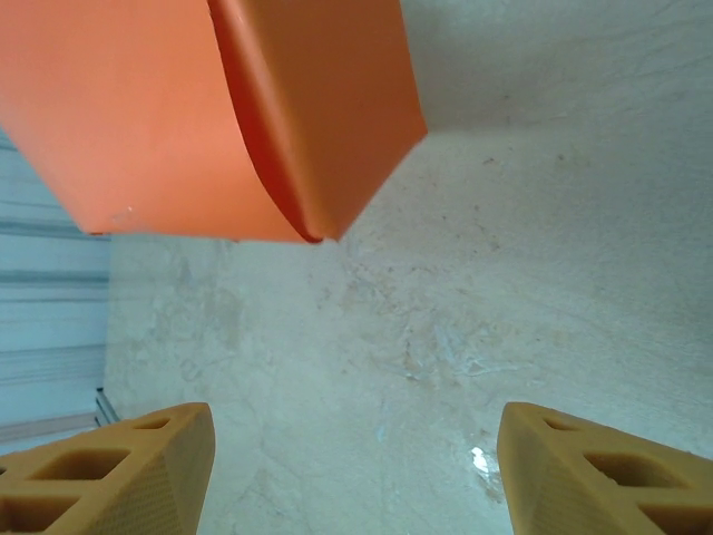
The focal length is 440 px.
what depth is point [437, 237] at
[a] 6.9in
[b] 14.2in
a
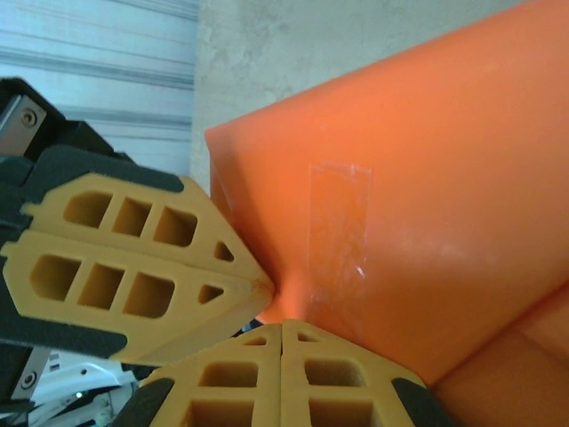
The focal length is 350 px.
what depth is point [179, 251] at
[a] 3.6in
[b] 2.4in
a
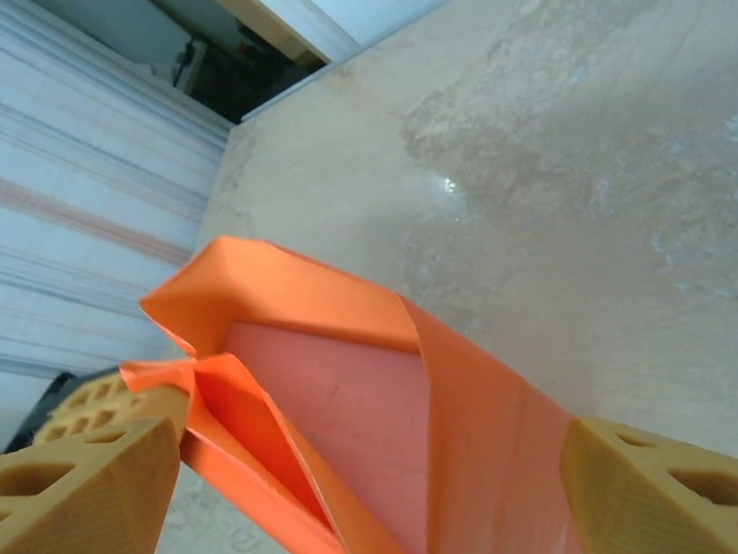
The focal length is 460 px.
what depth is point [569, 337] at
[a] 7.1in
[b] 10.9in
b
